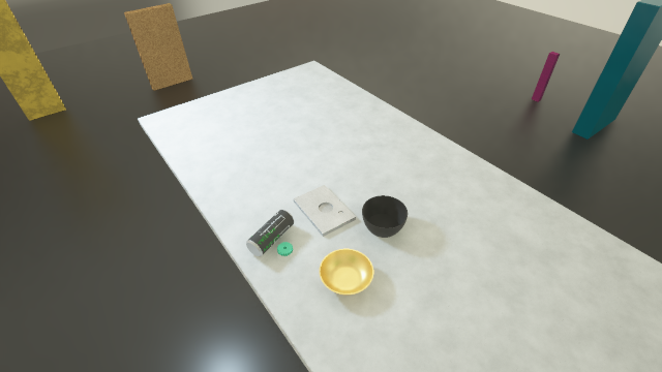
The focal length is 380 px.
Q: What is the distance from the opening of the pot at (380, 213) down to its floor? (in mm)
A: 54
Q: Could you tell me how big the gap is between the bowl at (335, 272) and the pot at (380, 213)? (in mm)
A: 75
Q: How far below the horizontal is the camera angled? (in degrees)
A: 43
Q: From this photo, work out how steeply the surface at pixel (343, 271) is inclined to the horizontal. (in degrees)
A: 1
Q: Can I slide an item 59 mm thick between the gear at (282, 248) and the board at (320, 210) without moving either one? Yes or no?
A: yes
